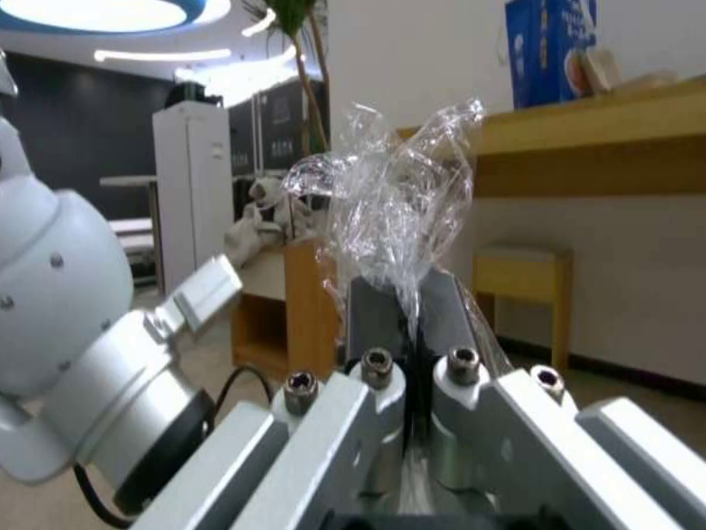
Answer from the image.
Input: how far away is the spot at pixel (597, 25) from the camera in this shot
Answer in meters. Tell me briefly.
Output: Somewhere near 1.42 metres.
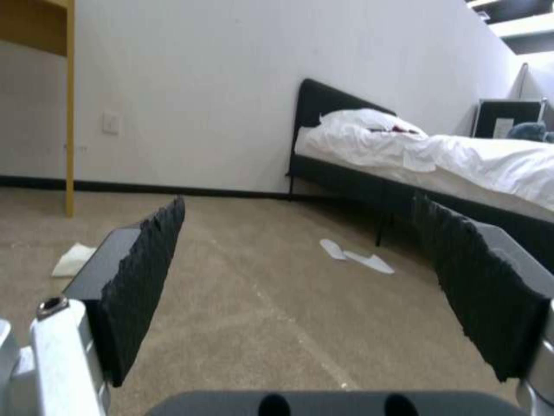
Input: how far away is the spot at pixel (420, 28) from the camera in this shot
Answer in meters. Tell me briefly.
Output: Somewhere near 3.25 metres.
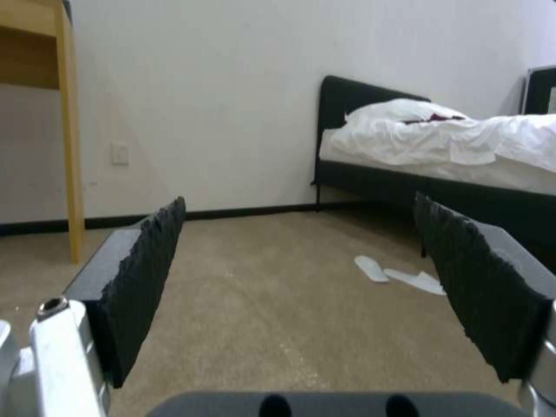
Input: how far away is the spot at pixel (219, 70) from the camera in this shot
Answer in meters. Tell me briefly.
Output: Somewhere near 1.89 metres.
